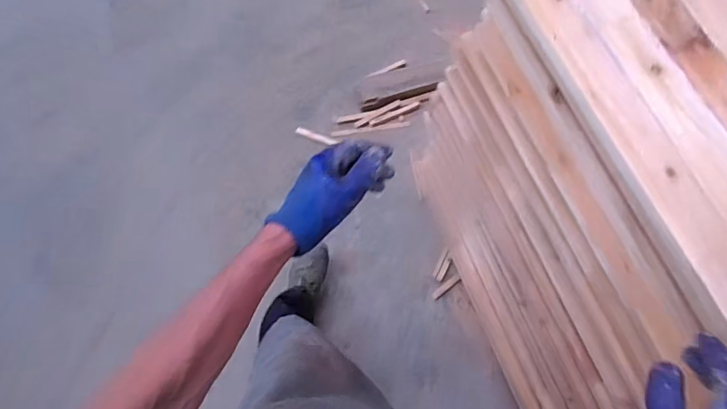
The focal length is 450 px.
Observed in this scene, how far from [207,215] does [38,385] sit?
2.398 feet

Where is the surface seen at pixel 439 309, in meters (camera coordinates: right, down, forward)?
(0.228, 0.315, 1.361)

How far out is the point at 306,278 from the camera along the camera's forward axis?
126.4 centimetres

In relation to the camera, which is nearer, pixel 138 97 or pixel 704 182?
pixel 704 182

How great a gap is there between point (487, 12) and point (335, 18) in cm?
113.2

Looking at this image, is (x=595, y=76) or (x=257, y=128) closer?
(x=595, y=76)

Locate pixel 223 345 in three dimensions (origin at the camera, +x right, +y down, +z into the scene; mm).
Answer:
(-130, 132, 422)

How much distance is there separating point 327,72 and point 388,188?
529 mm

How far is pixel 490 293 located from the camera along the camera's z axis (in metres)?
1.098

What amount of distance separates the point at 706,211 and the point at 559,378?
513 millimetres

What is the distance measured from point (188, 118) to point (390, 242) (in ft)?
2.783

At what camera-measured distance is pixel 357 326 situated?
1.349 metres

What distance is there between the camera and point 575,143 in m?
0.612

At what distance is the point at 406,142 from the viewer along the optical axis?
158.9 centimetres

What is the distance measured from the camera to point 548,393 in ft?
3.175

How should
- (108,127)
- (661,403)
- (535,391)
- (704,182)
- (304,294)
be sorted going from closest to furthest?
(661,403) < (704,182) < (535,391) < (304,294) < (108,127)

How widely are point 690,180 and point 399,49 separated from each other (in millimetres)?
1335

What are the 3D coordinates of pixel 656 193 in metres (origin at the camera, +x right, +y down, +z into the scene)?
(0.310, -0.011, 0.479)

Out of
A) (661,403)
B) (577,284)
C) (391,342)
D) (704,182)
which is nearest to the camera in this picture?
(661,403)

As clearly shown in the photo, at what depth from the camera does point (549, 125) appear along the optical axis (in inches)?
25.75

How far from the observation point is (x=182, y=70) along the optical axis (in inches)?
63.52

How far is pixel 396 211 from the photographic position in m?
1.491

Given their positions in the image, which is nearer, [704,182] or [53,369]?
[704,182]
